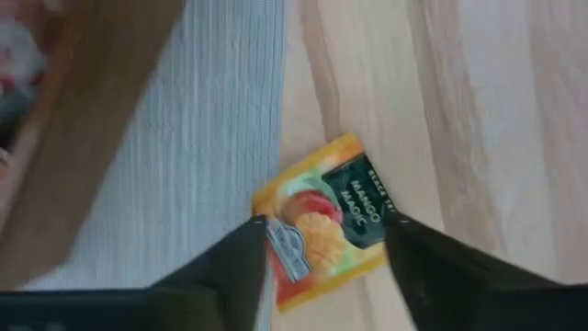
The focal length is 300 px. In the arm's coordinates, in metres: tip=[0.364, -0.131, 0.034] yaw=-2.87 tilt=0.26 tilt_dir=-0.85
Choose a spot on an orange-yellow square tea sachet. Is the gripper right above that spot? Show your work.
Orange-yellow square tea sachet: pixel (323, 221)
Going straight down, the gripper lands at: (325, 204)
Offset right in the image ≈ -0.001 m
Offset up in the image ≈ -0.007 m
Image right, in the arm's axes = (cos(yaw), sin(yaw)) = (cos(-2.87), sin(-2.87)) = (-0.963, -0.268)
Image up, in the arm's axes = (-sin(yaw), cos(yaw)) = (0.268, -0.963)
Move = offset right × image right + offset up × image up = -0.001 × (-0.963, -0.268) + (-0.007) × (0.268, -0.963) = (-0.001, 0.007) m
Goal = tip + move = (0.364, -0.131) + (-0.001, 0.007) = (0.363, -0.124) m
Distance to move = √((-0.001)² + 0.007²) = 0.007 m
Lined up (within 0.02 m)? 0.007 < 0.02, so yes
